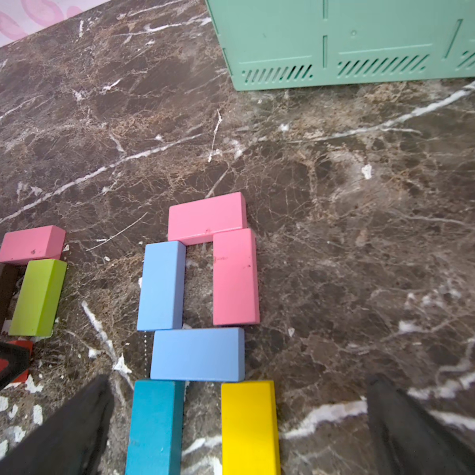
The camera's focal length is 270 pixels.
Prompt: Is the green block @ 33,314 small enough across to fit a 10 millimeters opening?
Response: no

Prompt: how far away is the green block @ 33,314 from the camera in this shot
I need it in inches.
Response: 8.7 inches

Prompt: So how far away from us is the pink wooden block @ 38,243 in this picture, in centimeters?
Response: 24.5 centimeters

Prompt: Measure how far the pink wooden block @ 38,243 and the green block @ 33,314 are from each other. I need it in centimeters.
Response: 6.1 centimeters

